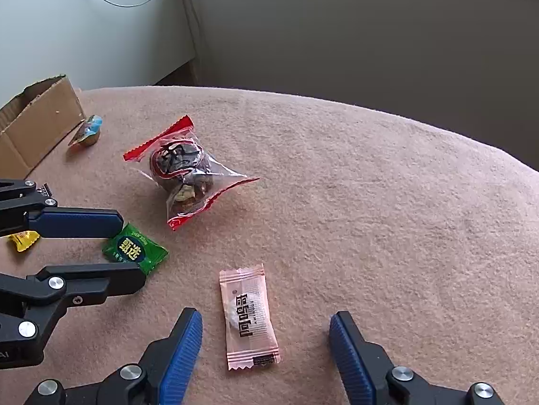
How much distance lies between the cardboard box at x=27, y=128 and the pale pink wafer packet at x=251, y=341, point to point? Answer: approx 12.0 in
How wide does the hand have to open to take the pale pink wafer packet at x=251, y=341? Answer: Best guess: 0.8 in.
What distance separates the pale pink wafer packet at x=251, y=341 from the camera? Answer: Estimated at 4.8 in.
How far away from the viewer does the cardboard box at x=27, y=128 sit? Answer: Approximately 8.5 in.
